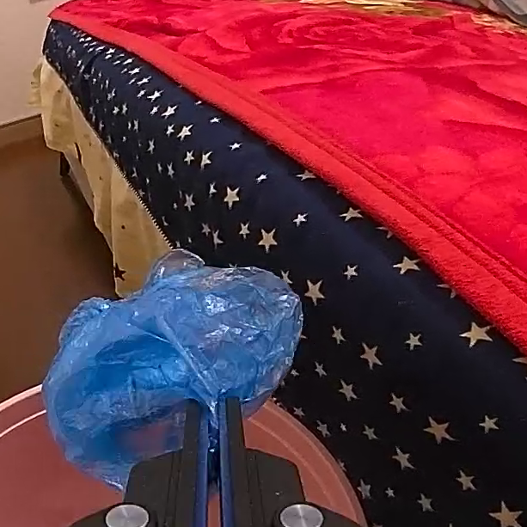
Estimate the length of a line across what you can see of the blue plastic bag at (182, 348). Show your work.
Actual span ≈ 7.7 cm
Edges: (50, 425), (289, 288)
Apparent span = √((289 − 50)² + (425 − 288)²) = 275 px
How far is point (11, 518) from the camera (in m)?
0.31
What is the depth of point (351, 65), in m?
0.32
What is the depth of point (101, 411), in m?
0.13
